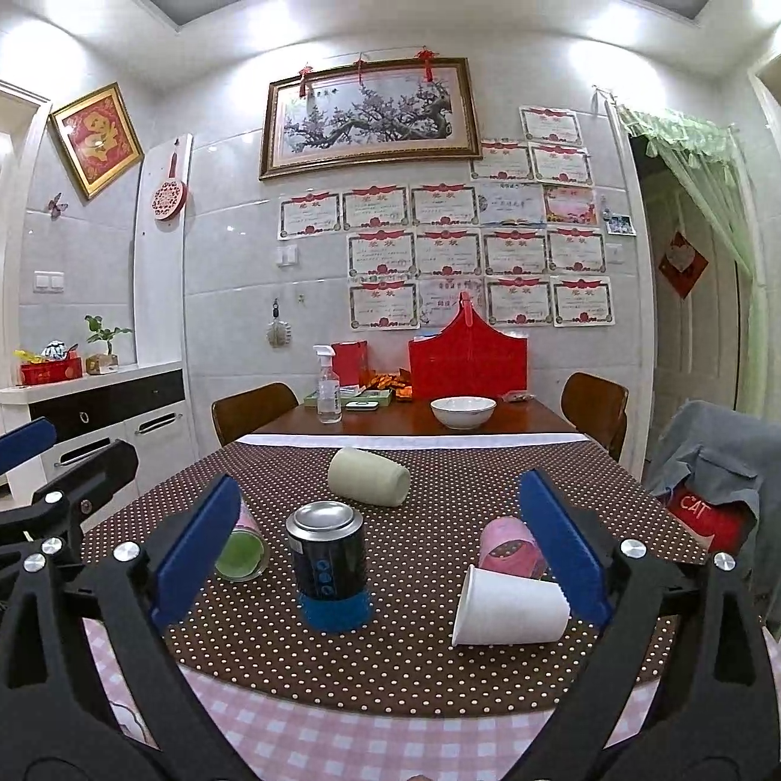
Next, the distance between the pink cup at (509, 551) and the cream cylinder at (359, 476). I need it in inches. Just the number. 9.9
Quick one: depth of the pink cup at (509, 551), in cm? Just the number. 30.2
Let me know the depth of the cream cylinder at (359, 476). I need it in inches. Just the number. 19.8
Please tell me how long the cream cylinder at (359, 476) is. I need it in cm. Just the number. 11.8
